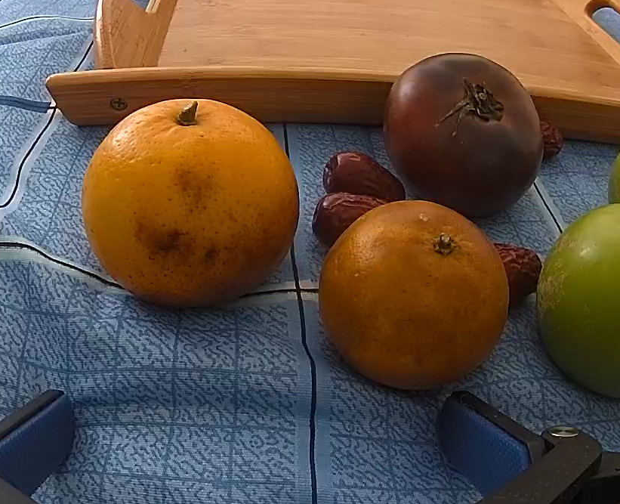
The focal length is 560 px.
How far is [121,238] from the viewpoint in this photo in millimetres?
147

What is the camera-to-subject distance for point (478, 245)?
149 mm

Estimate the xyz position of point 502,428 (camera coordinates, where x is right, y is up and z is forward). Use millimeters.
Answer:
(41, -36, 109)

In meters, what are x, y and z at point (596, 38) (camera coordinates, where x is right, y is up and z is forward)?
(0.219, 0.160, 0.364)

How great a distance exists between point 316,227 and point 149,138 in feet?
0.21

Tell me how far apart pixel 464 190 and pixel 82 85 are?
0.539 ft

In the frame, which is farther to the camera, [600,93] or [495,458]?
[600,93]

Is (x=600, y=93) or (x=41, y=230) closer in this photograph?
(x=41, y=230)

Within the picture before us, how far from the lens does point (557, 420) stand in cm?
15.3

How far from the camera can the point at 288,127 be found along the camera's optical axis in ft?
0.81

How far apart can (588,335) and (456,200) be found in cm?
7.6

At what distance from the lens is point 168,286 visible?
0.498ft

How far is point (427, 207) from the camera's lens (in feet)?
0.50

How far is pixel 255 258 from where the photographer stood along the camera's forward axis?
15.5cm

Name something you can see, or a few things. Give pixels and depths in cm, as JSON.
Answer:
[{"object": "dark tomato", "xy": [463, 129], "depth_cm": 19.6}, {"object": "empty wooden tray", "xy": [368, 4], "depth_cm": 35.2}]

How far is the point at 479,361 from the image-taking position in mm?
148

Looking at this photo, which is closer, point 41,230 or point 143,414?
point 143,414

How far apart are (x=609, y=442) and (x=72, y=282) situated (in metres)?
0.17
